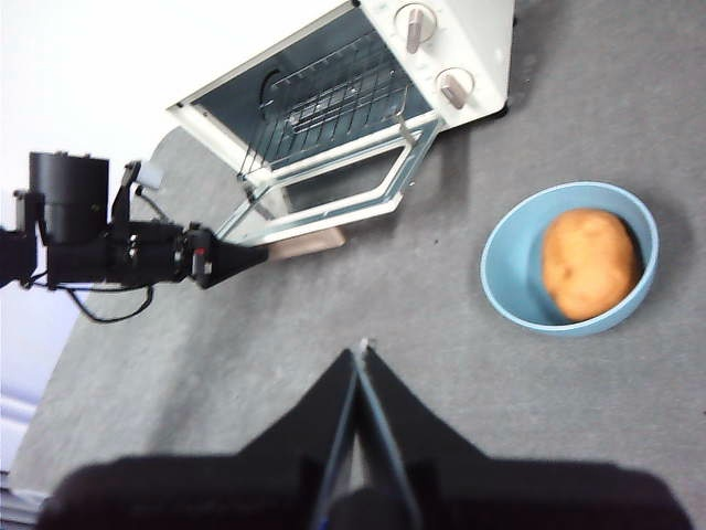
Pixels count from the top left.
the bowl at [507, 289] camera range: 15.7 inches.
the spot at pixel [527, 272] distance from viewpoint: 16.3 inches.
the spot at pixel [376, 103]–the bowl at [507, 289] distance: 10.5 inches.
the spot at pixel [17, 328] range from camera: 54.9 inches.
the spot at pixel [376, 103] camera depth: 21.6 inches.
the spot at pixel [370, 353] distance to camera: 5.0 inches.
